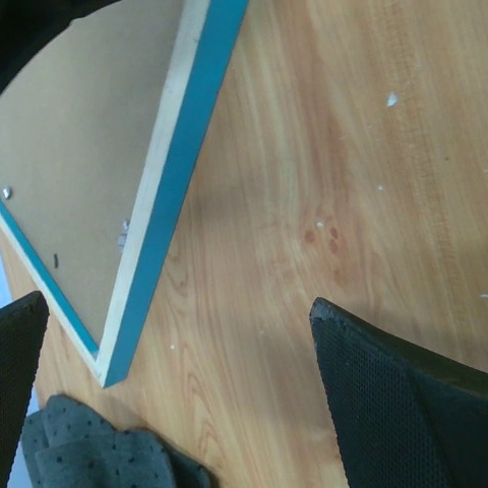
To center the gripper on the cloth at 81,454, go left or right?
Left.
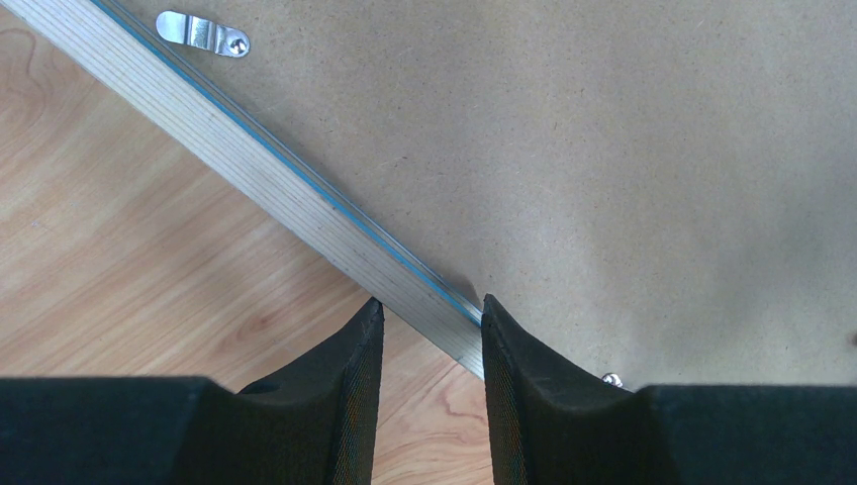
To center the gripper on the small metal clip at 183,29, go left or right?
Left.
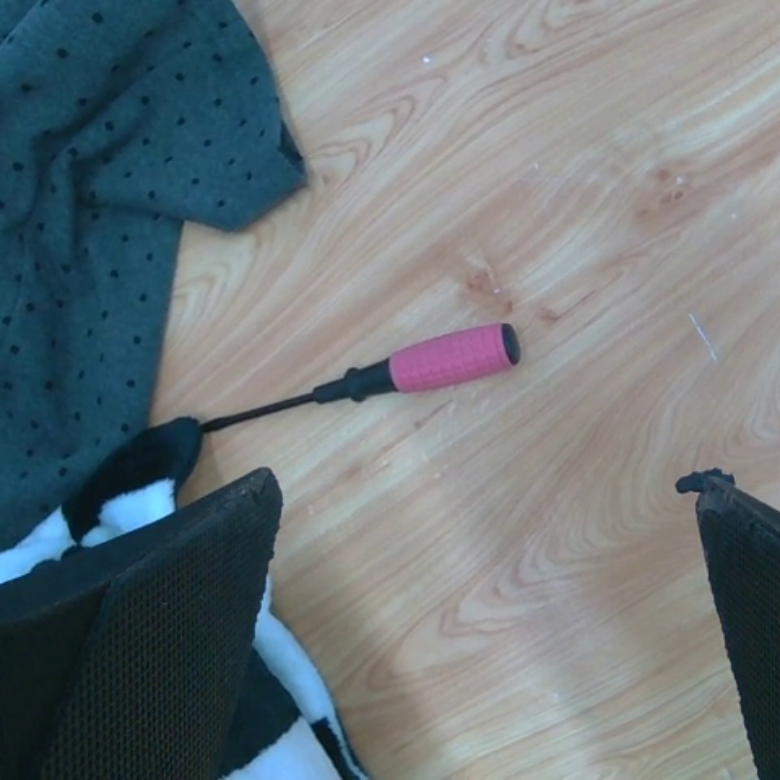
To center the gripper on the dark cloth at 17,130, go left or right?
Left.
